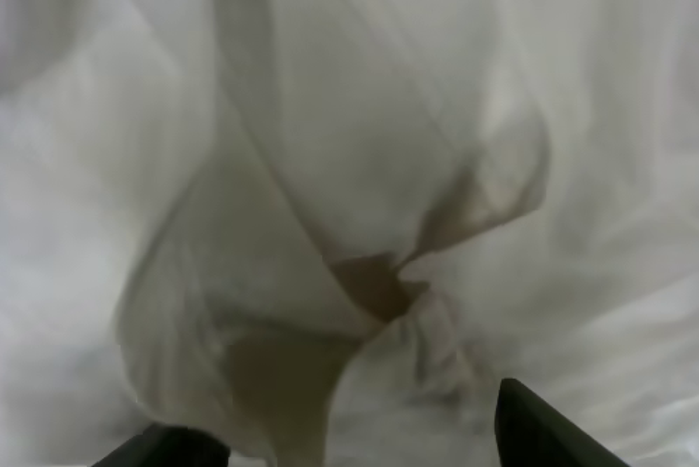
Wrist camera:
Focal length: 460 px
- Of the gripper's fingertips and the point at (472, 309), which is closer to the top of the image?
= the point at (472, 309)
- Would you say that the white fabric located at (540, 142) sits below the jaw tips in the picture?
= no
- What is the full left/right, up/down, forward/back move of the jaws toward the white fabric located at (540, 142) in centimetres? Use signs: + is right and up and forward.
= (+4, +4, +4)
